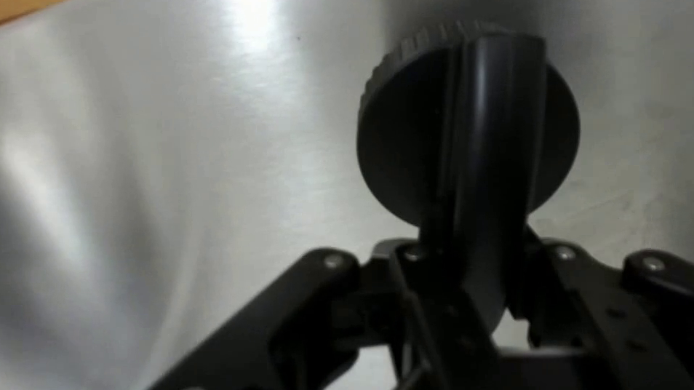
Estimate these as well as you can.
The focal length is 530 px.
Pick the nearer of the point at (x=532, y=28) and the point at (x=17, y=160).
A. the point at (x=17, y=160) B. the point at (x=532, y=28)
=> B
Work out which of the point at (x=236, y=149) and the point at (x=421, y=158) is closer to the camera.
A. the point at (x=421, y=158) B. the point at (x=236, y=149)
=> A
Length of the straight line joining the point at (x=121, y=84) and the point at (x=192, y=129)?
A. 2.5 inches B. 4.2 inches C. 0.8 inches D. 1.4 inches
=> D
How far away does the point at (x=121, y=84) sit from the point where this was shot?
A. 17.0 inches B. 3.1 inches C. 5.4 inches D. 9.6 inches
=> D
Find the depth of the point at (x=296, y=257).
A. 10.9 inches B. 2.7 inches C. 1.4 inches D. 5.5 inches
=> A
